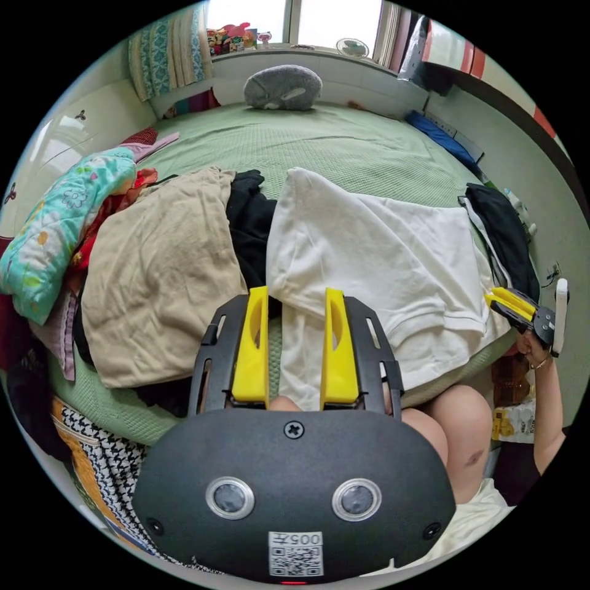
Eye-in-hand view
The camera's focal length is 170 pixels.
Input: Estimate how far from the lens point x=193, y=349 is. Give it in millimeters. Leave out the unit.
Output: 171
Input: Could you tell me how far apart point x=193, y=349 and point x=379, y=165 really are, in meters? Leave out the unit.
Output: 0.667
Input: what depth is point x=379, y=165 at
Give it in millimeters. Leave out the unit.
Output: 420
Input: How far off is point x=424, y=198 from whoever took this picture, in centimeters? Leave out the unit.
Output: 39.1
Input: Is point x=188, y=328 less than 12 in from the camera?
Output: Yep
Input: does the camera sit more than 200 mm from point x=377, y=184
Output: Yep
